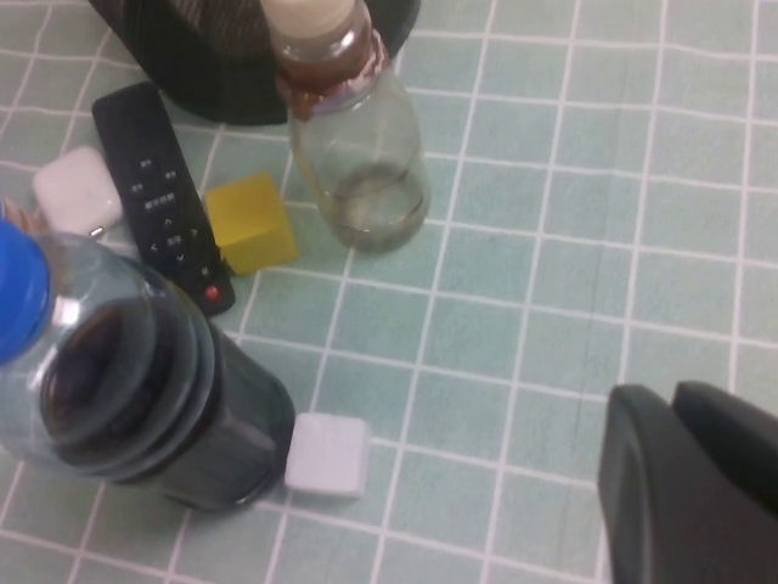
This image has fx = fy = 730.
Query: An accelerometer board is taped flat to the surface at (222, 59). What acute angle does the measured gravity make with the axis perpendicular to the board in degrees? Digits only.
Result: 38
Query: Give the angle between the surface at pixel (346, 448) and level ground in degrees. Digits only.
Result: 6
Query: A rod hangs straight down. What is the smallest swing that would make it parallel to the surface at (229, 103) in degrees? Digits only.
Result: 19
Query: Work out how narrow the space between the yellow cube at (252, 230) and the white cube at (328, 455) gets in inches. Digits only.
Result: 4
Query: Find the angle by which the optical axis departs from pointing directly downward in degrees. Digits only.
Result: 23
